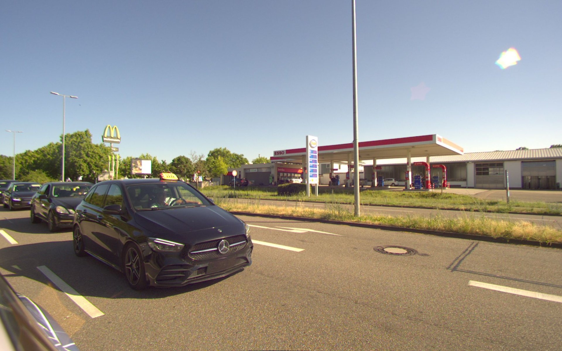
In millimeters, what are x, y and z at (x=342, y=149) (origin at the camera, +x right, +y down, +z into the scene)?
(8564, -3194, 37961)

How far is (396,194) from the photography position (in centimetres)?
3023

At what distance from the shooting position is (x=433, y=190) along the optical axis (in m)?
34.2

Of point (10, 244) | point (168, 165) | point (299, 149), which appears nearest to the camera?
point (10, 244)

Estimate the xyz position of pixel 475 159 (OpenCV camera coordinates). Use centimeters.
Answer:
(3297, -244, 4853)

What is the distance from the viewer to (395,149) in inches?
1444

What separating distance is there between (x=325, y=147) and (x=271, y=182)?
664 inches

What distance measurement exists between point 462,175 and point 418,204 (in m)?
36.1

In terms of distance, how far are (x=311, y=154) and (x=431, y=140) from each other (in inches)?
504

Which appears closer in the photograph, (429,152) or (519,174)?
(429,152)

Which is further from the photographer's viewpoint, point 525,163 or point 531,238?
point 525,163

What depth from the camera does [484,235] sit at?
274 inches

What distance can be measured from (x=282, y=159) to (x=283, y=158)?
20.6 feet

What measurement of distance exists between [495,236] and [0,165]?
73.5m

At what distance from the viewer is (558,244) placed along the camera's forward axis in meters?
6.08

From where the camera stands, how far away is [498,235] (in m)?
6.80

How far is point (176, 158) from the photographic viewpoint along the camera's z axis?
2882 inches

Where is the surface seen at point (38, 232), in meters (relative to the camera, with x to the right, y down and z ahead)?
(-7.09, 1.68, 8.70)

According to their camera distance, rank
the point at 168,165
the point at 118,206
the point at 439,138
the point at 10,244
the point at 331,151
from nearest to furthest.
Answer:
the point at 118,206, the point at 10,244, the point at 439,138, the point at 331,151, the point at 168,165

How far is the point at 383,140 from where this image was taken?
3447 centimetres

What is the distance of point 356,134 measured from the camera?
9.80 m

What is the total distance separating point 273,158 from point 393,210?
126ft
